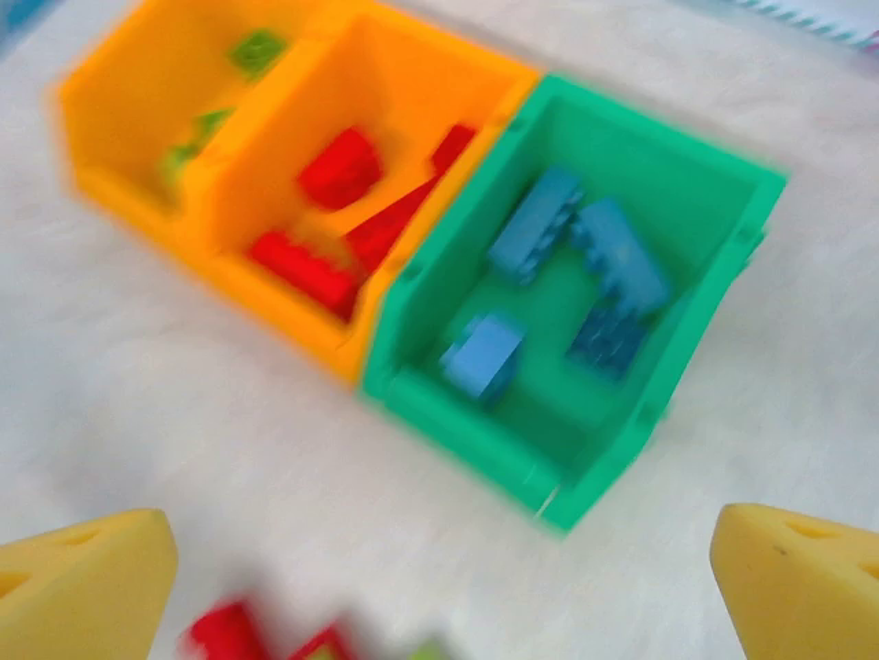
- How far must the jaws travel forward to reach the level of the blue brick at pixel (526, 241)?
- About 20.8 centimeters.
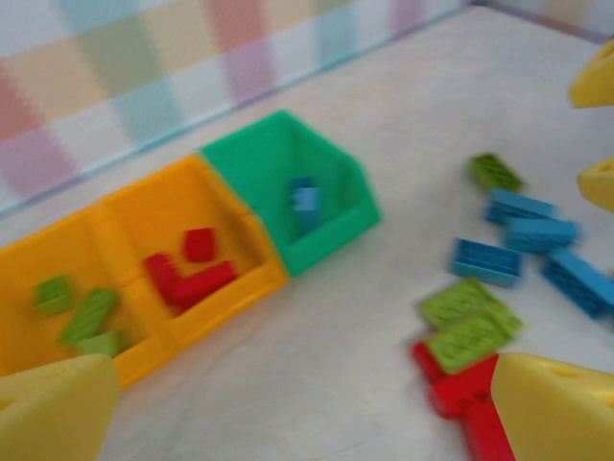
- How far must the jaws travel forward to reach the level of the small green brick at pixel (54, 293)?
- About 25.3 centimeters.
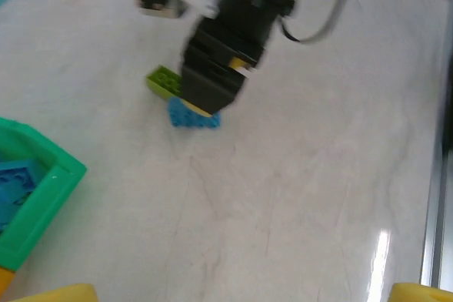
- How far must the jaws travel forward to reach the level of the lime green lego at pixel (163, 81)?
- About 35.1 centimeters.
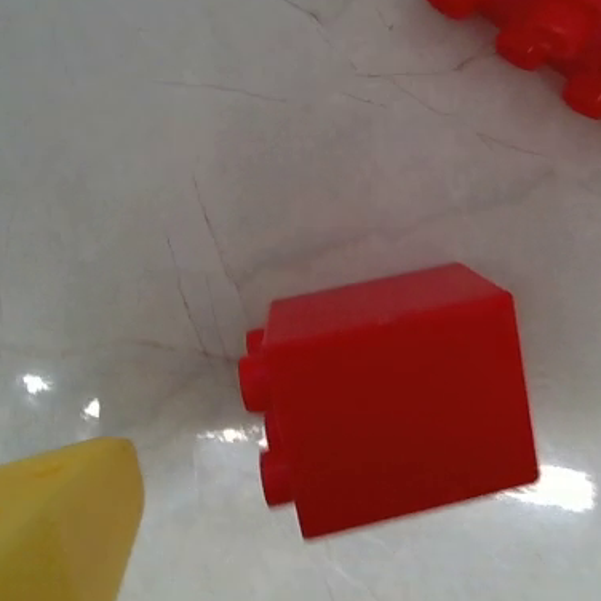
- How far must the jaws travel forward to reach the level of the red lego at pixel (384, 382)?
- About 0.5 centimeters.
